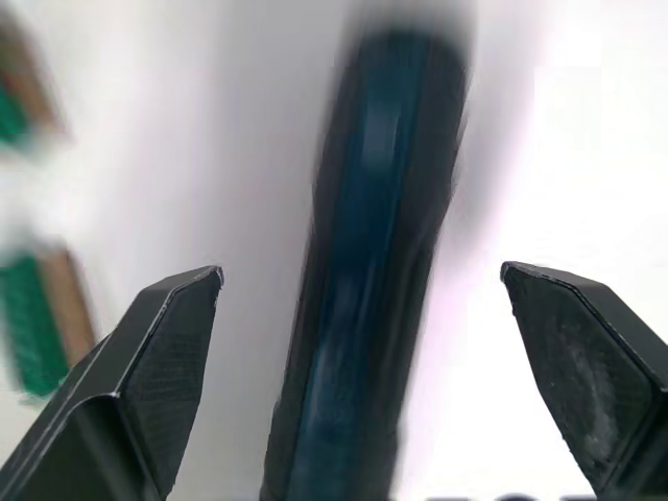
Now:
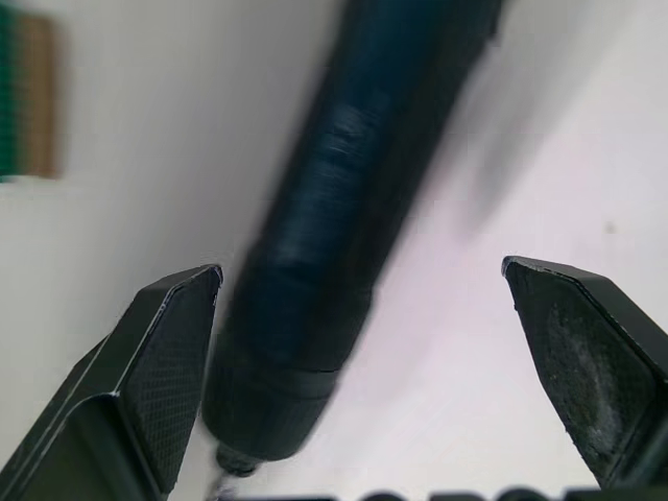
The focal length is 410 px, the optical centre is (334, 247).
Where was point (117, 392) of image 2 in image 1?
on the gripper
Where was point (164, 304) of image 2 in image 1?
on the gripper
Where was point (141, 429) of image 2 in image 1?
on the gripper
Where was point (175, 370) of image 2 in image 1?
on the gripper
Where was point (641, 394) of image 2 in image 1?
on the gripper
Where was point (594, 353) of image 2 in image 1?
on the gripper
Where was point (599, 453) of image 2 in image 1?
on the gripper
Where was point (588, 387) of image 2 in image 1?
on the gripper
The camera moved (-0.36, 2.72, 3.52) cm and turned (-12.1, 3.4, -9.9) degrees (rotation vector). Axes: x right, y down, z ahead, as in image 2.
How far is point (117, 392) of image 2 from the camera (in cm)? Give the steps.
In image 1: it moves with the camera, so can't triangulate
Depth ≈ 5.7 cm
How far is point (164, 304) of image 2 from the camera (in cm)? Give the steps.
In image 1: it moves with the camera, so can't triangulate
Depth ≈ 7.2 cm
